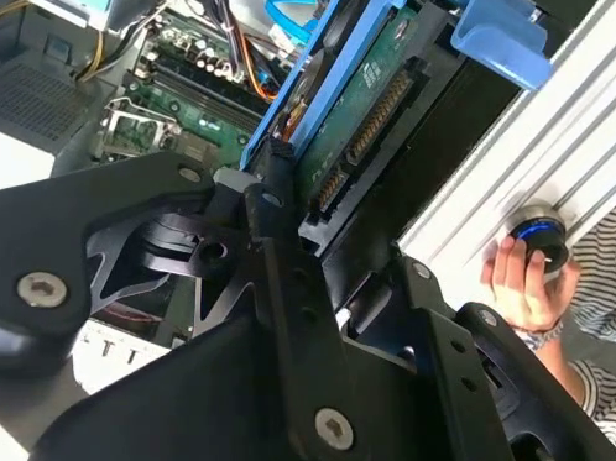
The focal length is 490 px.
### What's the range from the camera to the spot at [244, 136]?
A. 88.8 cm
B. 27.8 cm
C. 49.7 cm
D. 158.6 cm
C. 49.7 cm

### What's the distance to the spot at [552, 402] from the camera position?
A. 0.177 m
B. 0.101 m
B. 0.101 m

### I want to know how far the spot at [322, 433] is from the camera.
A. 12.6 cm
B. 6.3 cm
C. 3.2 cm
B. 6.3 cm

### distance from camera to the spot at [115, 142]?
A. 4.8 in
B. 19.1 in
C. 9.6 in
B. 19.1 in

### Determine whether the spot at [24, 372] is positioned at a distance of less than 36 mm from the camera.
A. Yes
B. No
B. No

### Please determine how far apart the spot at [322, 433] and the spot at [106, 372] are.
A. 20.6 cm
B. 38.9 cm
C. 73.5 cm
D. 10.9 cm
C. 73.5 cm

